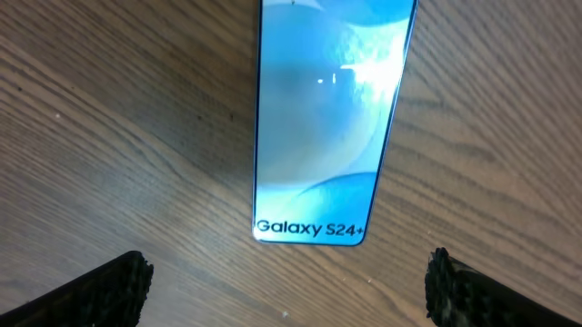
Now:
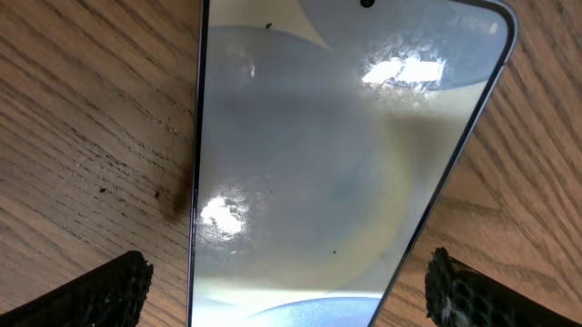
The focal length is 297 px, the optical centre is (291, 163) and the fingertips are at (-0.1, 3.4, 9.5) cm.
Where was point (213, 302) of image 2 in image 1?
[270, 190]
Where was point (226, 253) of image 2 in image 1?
[273, 152]
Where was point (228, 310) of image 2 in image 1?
[280, 195]
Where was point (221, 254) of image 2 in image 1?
[272, 150]
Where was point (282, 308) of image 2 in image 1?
[314, 188]
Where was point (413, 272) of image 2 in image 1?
[396, 157]
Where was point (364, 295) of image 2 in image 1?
[364, 171]
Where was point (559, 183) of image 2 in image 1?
[473, 80]
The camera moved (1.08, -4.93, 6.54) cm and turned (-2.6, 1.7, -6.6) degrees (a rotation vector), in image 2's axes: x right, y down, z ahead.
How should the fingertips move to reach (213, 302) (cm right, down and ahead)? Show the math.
Match in image 1: (270, 190)
Lens distortion: small
Corrected for the turn = (270, 190) rotated by (2.6, -1.7, 6.6) degrees = (259, 173)
Shift in y = 173 - 302 = -129 px
Pixels from centre = 173 - 163 = 10 px
Depth = (focal length * move down - pixels from centre * move ahead) / shift = (297 * (-4.93) - 10 * 6.54) / (-129) = (-1464.21 - 65.4) / (-129) = -1529.61 / (-129) = 11.9 cm
Right of the camera = (x - centre x) * depth / focal length = (213 - 291) * 11.9 / 297 = -3.1 cm
Down from the camera = (y - centre y) * depth / focal length = (302 - 163) * 11.9 / 297 = 5.6 cm
Offset = (right, down, depth) - fingertips = (-3.1, 5.6, 11.9) - (-0.1, 3.4, 9.5) = (-3.0, 2.2, 2.4) cm
Is that point where the fingertips would close? no
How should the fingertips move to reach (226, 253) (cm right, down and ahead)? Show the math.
Match in image 1: (273, 152)
Lens distortion: small
Corrected for the turn = (273, 152) rotated by (2.6, -1.7, 6.6) degrees = (266, 136)
Shift in y = 136 - 253 = -117 px
Pixels from centre = 136 - 163 = -27 px
Depth = (focal length * move down - pixels from centre * move ahead) / shift = (297 * (-4.93) - (-27) * 6.54) / (-117) = (-1464.21 - (-176.58)) / (-117) = -1287.63 / (-117) = 11.0 cm
Right of the camera = (x - centre x) * depth / focal length = (226 - 291) * 11.0 / 297 = -2.4 cm
Down from the camera = (y - centre y) * depth / focal length = (253 - 163) * 11.0 / 297 = 3.3 cm
Offset = (right, down, depth) - fingertips = (-2.4, 3.3, 11.0) - (-0.1, 3.4, 9.5) = (-2.3, -0.1, 1.5) cm
Is that point where the fingertips would close? maybe
